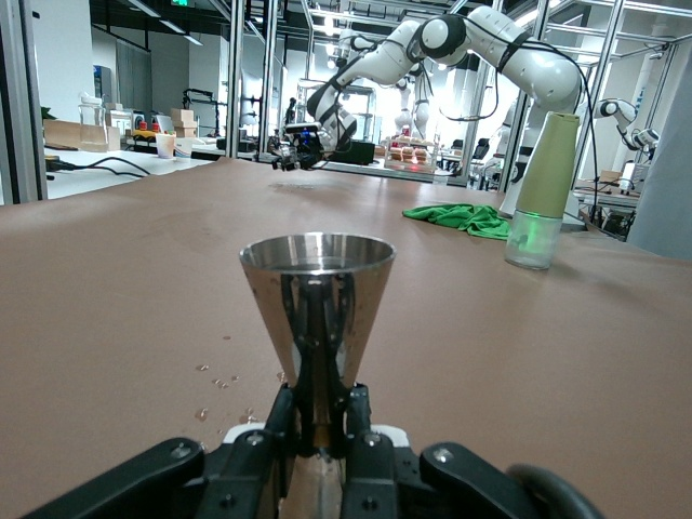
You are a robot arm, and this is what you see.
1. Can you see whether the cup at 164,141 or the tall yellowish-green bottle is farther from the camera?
cup
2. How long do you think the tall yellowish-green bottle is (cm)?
23.0
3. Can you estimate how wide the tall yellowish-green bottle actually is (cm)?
6.6
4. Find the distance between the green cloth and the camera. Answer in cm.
90.1
